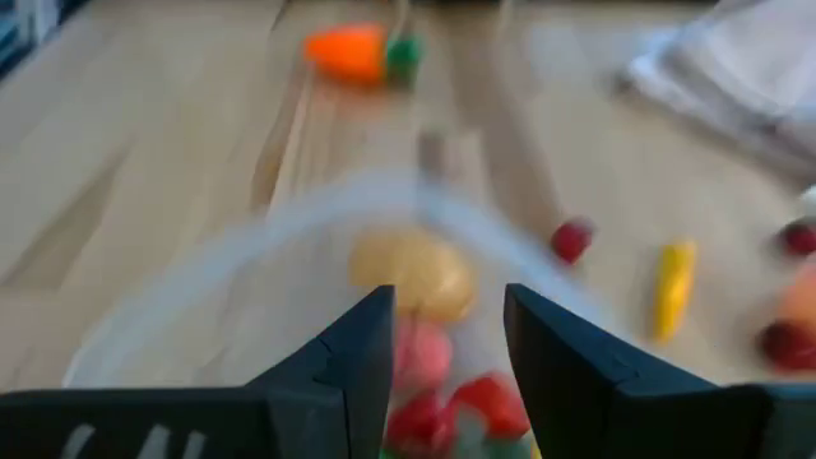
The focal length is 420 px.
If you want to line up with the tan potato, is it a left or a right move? left
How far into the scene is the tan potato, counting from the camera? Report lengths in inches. 7
